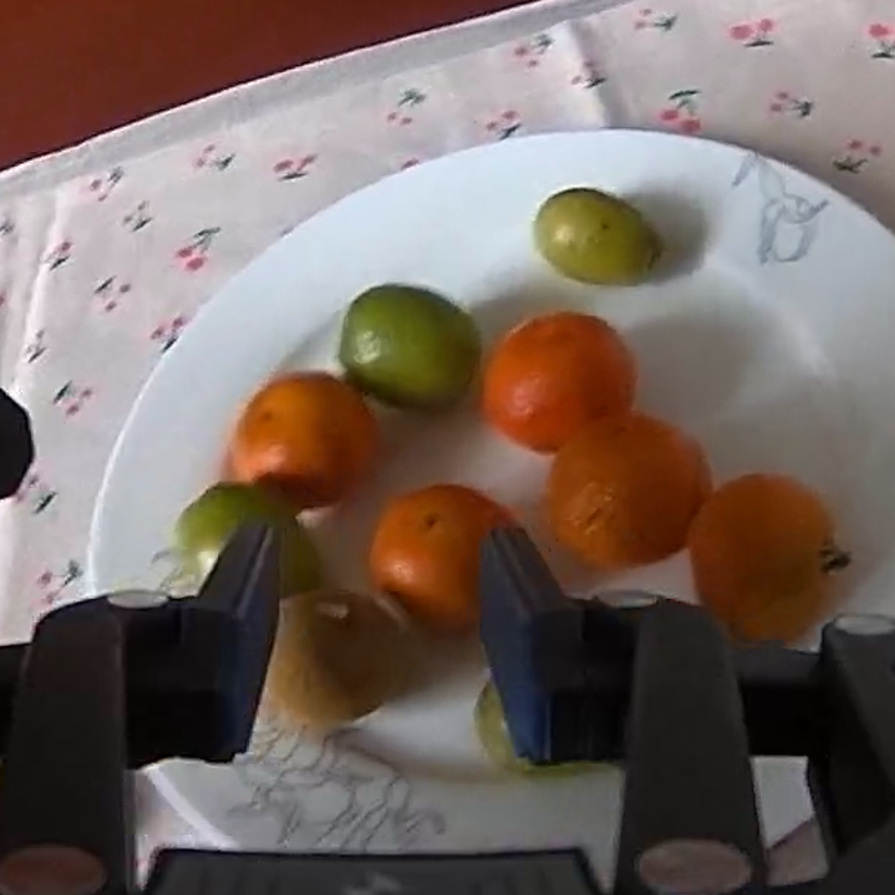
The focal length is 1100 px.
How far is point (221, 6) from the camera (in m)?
0.353
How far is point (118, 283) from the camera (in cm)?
34.3
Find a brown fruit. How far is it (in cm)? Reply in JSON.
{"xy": [336, 652], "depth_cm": 20.5}
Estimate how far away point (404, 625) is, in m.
0.222
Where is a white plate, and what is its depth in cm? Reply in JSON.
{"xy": [870, 335], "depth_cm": 22.7}
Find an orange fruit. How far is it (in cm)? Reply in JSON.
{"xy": [443, 558], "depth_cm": 21.0}
